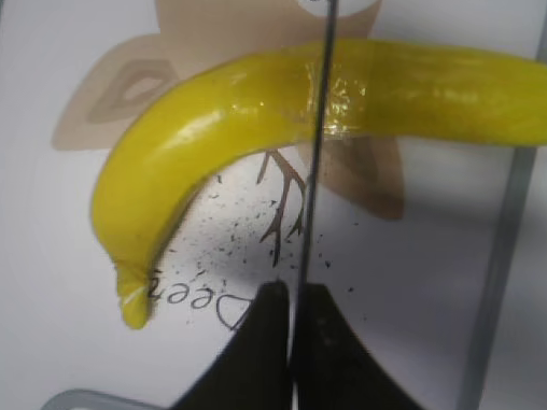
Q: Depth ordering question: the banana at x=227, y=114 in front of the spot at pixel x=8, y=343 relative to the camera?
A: Yes
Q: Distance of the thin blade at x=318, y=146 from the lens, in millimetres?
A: Around 188 millimetres.
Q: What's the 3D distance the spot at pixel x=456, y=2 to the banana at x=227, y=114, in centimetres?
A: It's about 9.6 centimetres.
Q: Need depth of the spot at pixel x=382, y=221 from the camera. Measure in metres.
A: 0.204 metres or so.
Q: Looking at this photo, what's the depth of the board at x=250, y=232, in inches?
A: The camera is 8.2 inches from the board at x=250, y=232.
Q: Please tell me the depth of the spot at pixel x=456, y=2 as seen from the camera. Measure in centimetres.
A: The camera is 19.4 centimetres from the spot at pixel x=456, y=2.
